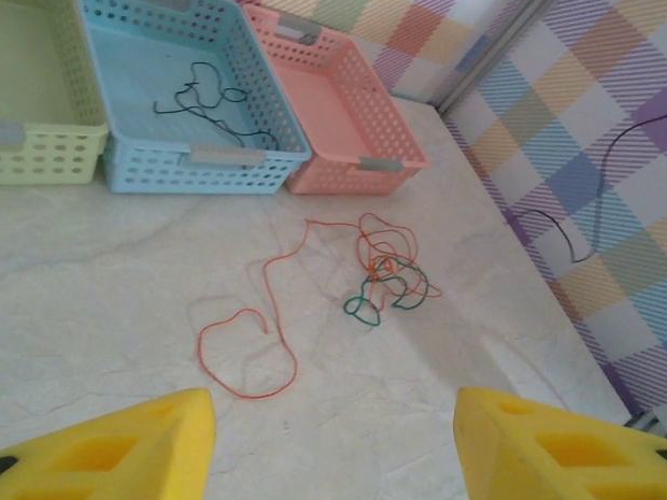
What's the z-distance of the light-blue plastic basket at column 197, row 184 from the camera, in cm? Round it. Somewhere near 45 centimetres.
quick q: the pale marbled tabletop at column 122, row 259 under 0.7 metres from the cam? yes
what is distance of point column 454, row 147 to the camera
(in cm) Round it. I'd say 89 centimetres.
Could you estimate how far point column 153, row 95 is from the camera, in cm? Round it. Point column 153, row 95 sits about 51 centimetres away.
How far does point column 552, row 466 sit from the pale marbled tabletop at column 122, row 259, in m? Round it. About 0.40 metres.
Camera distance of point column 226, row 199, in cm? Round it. Maybe 49 centimetres.
